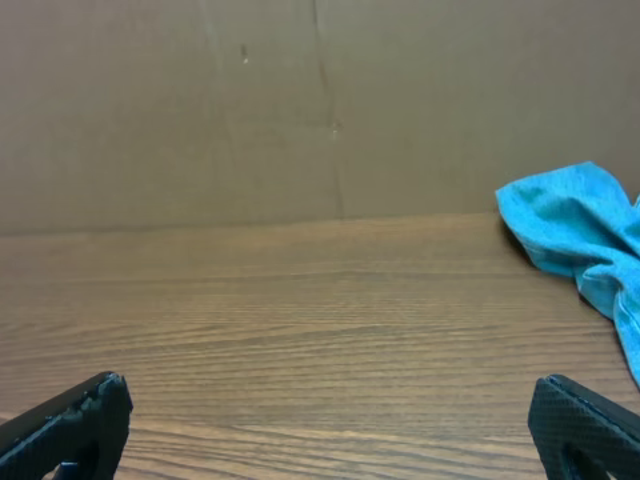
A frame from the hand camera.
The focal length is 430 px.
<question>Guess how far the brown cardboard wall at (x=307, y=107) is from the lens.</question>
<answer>57.7 centimetres.</answer>
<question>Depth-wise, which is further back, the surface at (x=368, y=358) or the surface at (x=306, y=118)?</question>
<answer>The surface at (x=306, y=118).</answer>
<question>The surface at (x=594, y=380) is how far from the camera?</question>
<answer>31.4 centimetres.</answer>
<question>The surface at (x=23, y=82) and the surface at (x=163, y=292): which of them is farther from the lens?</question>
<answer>The surface at (x=23, y=82).</answer>
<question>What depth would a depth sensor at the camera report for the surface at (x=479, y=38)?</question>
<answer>50.1 centimetres.</answer>
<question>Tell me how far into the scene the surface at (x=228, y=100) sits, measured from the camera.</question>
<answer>59.2 centimetres.</answer>
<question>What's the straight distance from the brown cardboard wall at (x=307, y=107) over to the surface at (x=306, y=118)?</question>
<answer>1.4 centimetres.</answer>
